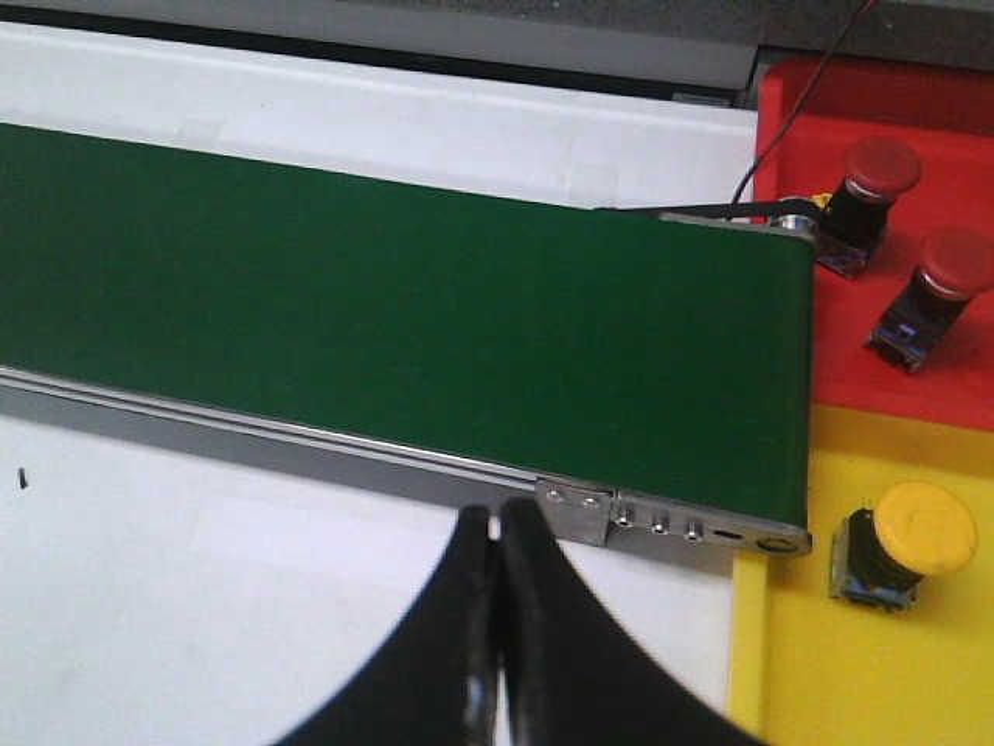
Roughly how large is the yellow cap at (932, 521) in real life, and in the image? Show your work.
Physical size ≈ 3.5 cm
Opposite edges: (895, 560), (955, 499)
Apparent size = √((955 - 895)² + (560 - 499)²) = 86 px
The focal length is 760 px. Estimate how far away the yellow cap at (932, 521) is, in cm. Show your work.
Depth = focal length × physical size / apparent size = 760 × 3.5 / 86 = 30.9 cm
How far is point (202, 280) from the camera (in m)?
0.38
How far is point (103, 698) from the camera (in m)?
0.35
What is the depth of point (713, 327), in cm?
35.6
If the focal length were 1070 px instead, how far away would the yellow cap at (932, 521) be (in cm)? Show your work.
Depth = focal length × physical size / apparent size = 1070 × 3.5 / 86 = 43.5 cm
